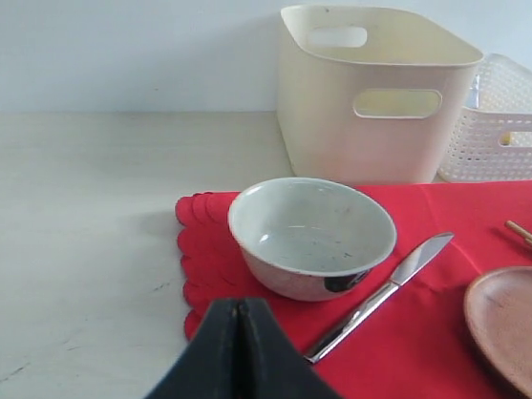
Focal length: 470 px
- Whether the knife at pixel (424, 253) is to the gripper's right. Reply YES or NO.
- YES.
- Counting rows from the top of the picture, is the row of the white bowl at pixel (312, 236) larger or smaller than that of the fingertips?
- Smaller.
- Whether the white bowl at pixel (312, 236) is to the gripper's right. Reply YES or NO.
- YES.
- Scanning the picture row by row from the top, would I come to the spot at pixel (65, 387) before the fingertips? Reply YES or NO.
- NO.
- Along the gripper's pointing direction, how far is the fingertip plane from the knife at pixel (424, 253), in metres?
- About 0.251 m.
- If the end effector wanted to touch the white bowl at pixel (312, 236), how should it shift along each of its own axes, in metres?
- 0.067 m to the right, 0.093 m down, 0.269 m forward.
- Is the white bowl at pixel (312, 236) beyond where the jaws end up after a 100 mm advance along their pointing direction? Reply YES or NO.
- YES.
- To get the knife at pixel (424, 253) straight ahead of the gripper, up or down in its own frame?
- Down.
